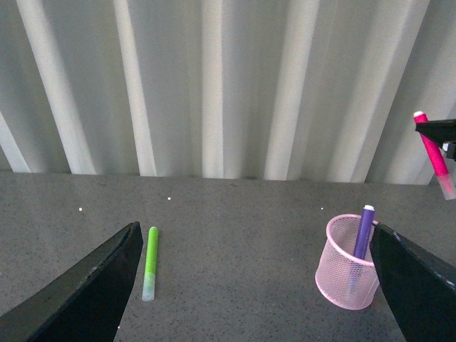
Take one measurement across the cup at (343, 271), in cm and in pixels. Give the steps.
True size ≈ 12.6 cm
Opposite edges: (330, 220), (354, 309)
Size in the image = √((354 - 330)² + (309 - 220)²) = 92 px
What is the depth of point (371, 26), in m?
0.508
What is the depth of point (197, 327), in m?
0.354
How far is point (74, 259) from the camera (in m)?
0.438
